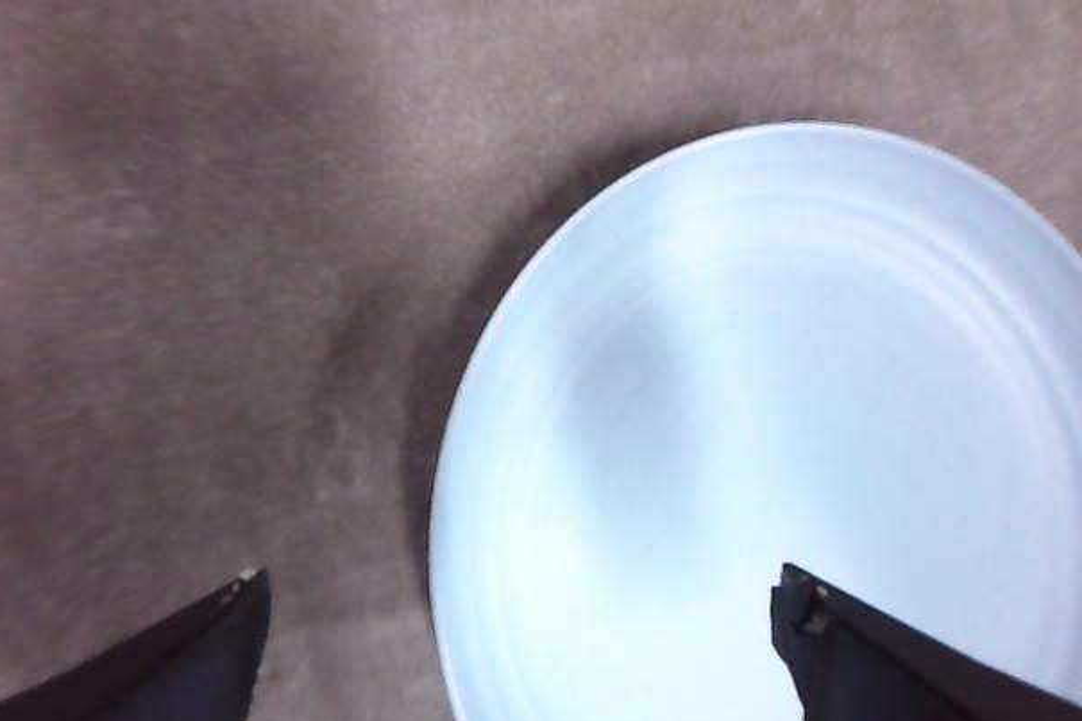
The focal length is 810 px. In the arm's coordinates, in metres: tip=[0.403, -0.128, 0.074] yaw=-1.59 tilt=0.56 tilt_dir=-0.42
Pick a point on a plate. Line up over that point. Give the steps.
Plate: pixel (798, 344)
Spot straight below the gripper: (464, 583)
Offset right in the picture ≈ 0.096 m
Offset up in the picture ≈ 0.065 m
Picture right, in the arm's axes = (cos(yaw), sin(yaw)) = (cos(-1.59), sin(-1.59)) = (-0.019, -1.000)
Picture up, in the arm's axes = (-sin(yaw), cos(yaw)) = (1.000, -0.019)
Move = offset right · picture right + offset up · picture up = 0.096 · (-0.019, -1.000) + 0.065 · (1.000, -0.019) = (0.063, -0.097) m
New position = tip + move = (0.403, -0.128) + (0.063, -0.097) = (0.466, -0.225) m
Distance to move = √(0.063² + (-0.097)²) = 0.116 m
Lined up before moving (within 0.02 m)? 0.116 ≥ 0.02, so no
